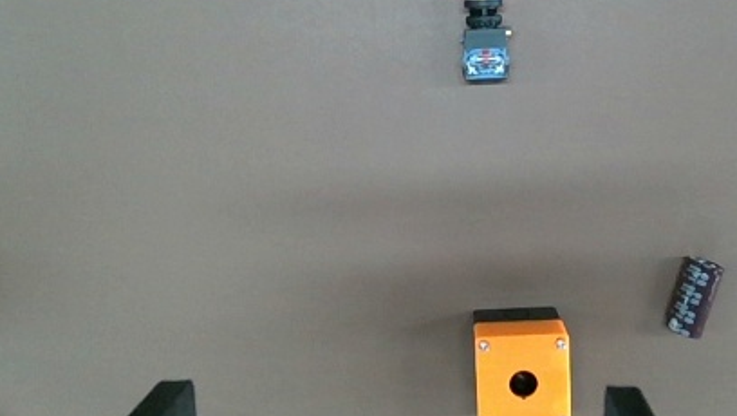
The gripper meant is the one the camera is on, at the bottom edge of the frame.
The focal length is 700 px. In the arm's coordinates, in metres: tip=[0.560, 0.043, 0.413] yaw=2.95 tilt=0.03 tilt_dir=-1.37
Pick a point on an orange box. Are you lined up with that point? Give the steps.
Orange box: pixel (522, 349)
Going straight down, the gripper lands at: (441, 178)
Error right in the image ≈ 0.061 m
Error up in the image ≈ -0.126 m
Image right, in the arm's axes = (cos(yaw), sin(yaw)) = (cos(2.95), sin(2.95)) = (-0.982, 0.190)
Image up, in the arm's axes = (-sin(yaw), cos(yaw)) = (-0.190, -0.982)
Move = error right × image right + error up × image up = 0.061 × (-0.982, 0.190) + (-0.126) × (-0.190, -0.982) = (-0.036, 0.135) m
Goal = tip + move = (0.560, 0.043) + (-0.036, 0.135) = (0.524, 0.178) m
Distance to move = √((-0.036)² + 0.135²) = 0.140 m
Lined up (within 0.02 m)? 0.140 ≥ 0.02, so no
